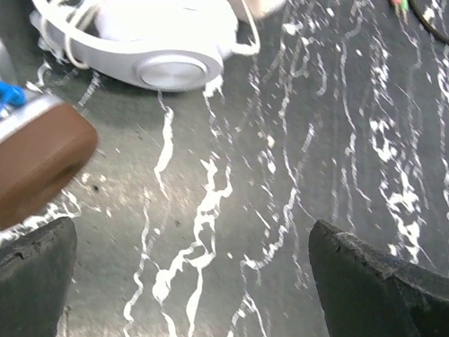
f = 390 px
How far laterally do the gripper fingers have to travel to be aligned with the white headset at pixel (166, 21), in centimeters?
left by 1.6 cm
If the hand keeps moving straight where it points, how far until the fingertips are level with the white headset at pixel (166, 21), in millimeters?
130 mm
